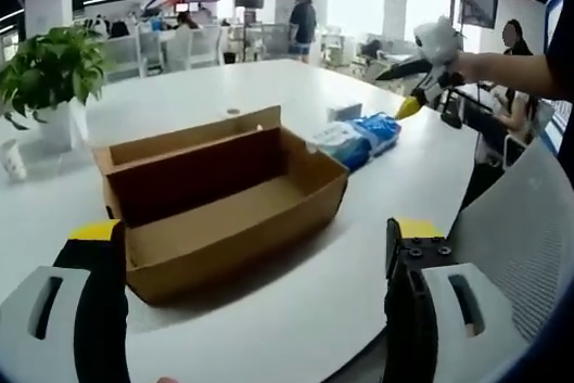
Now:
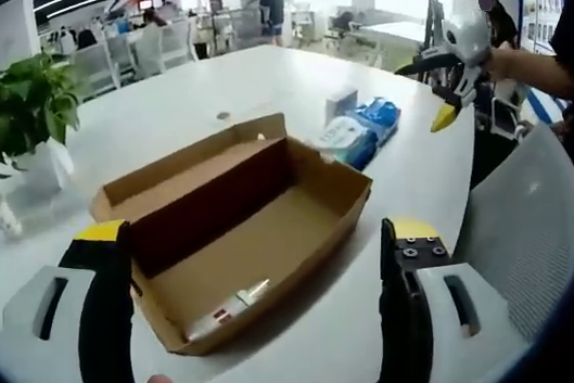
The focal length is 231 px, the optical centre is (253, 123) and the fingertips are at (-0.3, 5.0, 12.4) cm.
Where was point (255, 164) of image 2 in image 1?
[246, 146]
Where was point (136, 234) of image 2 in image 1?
[123, 182]
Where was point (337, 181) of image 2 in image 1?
[318, 171]
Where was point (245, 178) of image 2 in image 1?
[235, 155]
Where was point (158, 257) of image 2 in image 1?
[143, 210]
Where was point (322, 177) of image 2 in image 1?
[306, 167]
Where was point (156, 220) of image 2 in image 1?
[147, 172]
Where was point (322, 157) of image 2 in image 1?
[307, 147]
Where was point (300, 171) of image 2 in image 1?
[288, 162]
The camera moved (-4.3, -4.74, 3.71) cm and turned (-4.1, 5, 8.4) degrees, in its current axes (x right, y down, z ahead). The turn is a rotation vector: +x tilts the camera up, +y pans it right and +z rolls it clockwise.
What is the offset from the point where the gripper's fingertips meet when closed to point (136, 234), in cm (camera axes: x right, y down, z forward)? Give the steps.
Match in image 1: (123, 182)
Lens distortion: too large to triangulate
Depth ≈ 22.5 cm
Right of the camera ≈ -14.0 cm
Down from the camera ≈ 13.3 cm
From the fingertips = (right, down, depth) - fingertips = (-14.0, 13.3, 22.5) - (-0.3, 5.0, 12.4) = (-13.7, 8.3, 10.1) cm
Is that point where the fingertips would close? no
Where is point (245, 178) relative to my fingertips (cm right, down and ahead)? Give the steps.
Match in image 1: (235, 155)
Lens distortion: small
Corrected for the turn = (235, 155) rotated by (4.1, -5, -8.4) degrees = (219, 142)
Shift in y = 142 - 178 = -36 px
Pixels from centre = 142 - 123 = 19 px
Depth = (focal length * move down - pixels from centre * move ahead) / shift = (231 * (-4.74) - 19 * 3.71) / (-36) = (-1094.94 - 70.49) / (-36) = -1165.43 / (-36) = 32.4 cm
Right of the camera = (x - centre x) * depth / focal length = (245 - 253) * 32.4 / 231 = -1.1 cm
Down from the camera = (y - centre y) * depth / focal length = (178 - 123) * 32.4 / 231 = 7.7 cm
From the fingertips = (right, down, depth) - fingertips = (-1.1, 7.7, 32.4) - (-0.3, 5.0, 12.4) = (-0.8, 2.7, 20.0) cm
Is that point where the fingertips would close? no
